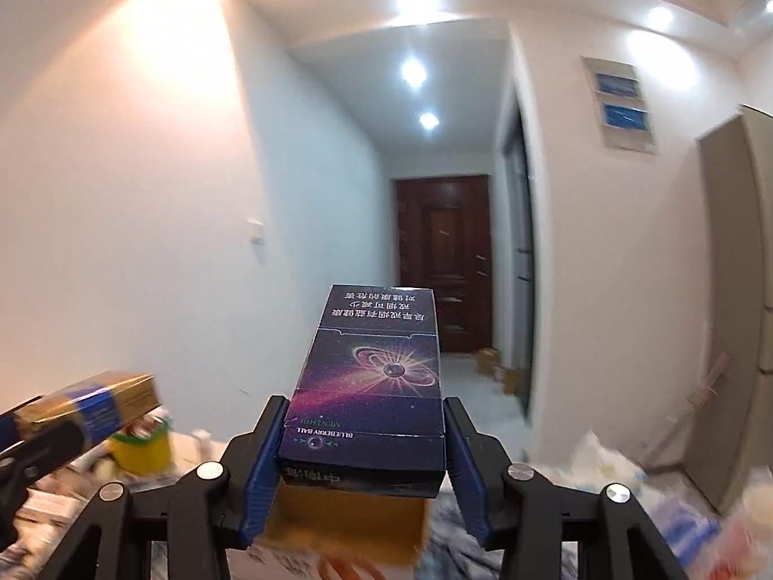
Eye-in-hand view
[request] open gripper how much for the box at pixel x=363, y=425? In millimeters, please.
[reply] approx. 48 millimeters
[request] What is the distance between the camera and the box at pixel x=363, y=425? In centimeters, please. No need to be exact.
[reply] approx. 10 centimeters
